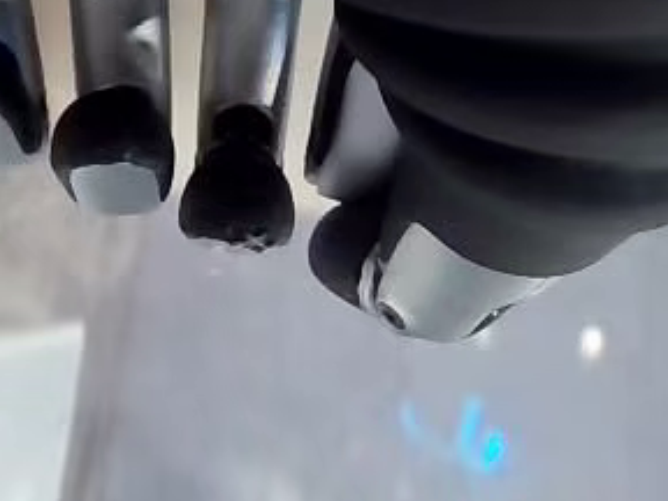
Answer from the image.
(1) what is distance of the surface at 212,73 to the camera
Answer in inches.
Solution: Maybe 4.7 in.
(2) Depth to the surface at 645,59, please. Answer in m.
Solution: The surface at 645,59 sits about 0.058 m away.
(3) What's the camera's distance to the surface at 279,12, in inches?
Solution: Estimated at 4.4 in.
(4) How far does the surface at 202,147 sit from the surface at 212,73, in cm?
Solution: About 1.4 cm, straight-line.
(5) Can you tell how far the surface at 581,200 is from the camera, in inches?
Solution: Looks like 2.8 in.
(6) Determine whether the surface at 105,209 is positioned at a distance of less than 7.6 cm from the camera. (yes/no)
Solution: no
